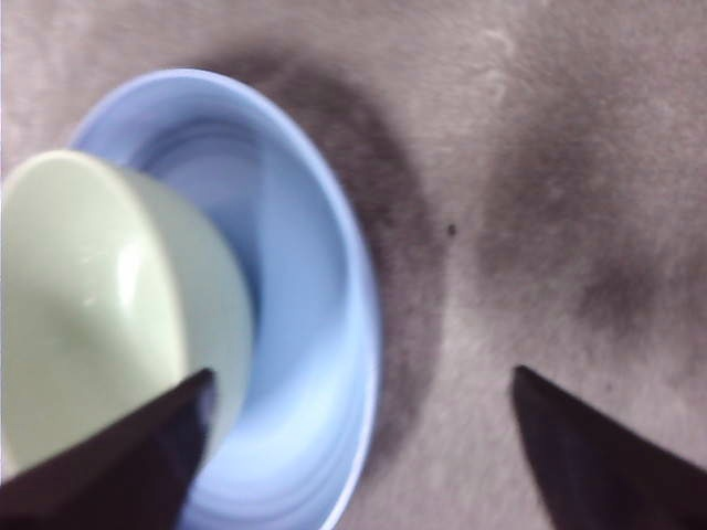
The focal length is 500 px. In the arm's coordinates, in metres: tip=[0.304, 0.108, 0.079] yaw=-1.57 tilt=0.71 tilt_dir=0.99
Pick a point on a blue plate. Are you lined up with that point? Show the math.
Blue plate: at (200, 131)
Going straight down, the gripper lands at: (452, 354)
Offset right in the picture: about -0.109 m
Offset up in the picture: about 0.084 m
Picture right, in the arm's axes = (cos(yaw), sin(yaw)) = (cos(-1.57), sin(-1.57)) = (0.001, -1.000)
Picture up, in the arm's axes = (-sin(yaw), cos(yaw)) = (1.000, 0.001)
Move = offset right * picture right + offset up * picture up = -0.109 * (0.001, -1.000) + 0.084 * (1.000, 0.001) = (0.084, 0.109) m
Goal = tip + move = (0.304, 0.108) + (0.084, 0.109) = (0.388, 0.217) m
Distance to move = sqrt(0.084^2 + 0.109^2) = 0.138 m
Lined up (within 0.02 m)? 0.138 >= 0.02, so no
